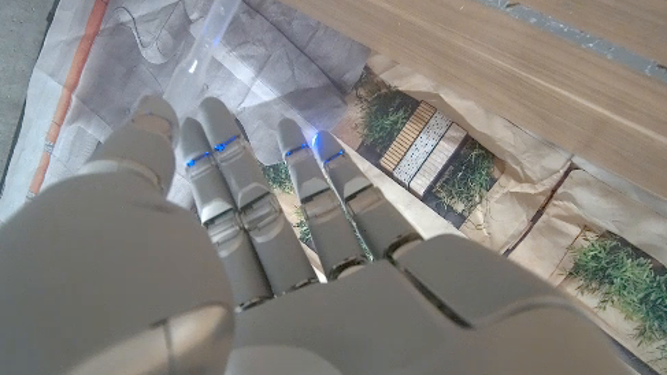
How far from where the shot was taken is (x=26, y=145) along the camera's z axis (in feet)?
2.449

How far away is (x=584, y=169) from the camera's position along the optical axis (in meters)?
0.509

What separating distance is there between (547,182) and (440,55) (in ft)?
0.817

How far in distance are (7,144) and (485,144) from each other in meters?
1.178

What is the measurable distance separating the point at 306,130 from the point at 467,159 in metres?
0.271

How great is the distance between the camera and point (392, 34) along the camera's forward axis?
1.484 ft

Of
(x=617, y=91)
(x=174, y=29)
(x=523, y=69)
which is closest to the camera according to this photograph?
(x=617, y=91)

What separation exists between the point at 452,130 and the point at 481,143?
47 mm

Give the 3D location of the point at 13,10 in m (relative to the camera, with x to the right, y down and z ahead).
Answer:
(-0.758, -0.387, 0.658)

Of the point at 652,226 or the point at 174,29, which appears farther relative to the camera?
the point at 174,29

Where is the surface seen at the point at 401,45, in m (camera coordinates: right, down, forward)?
(0.095, -0.187, 0.472)

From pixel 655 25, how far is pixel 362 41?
1.253ft

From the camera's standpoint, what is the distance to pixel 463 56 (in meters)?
0.403

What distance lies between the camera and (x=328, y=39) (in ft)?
1.906

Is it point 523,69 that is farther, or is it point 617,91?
point 523,69

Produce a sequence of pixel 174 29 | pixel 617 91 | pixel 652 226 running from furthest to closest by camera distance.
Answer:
pixel 174 29 > pixel 652 226 > pixel 617 91

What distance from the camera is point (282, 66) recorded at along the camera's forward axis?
1.990 feet

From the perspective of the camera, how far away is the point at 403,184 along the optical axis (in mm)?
535

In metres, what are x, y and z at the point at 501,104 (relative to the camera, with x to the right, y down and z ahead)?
(0.234, -0.106, 0.477)

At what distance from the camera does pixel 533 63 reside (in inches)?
13.25

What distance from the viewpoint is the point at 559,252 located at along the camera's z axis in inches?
19.47

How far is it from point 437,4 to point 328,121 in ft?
0.853

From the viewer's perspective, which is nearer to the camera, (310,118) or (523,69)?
(523,69)
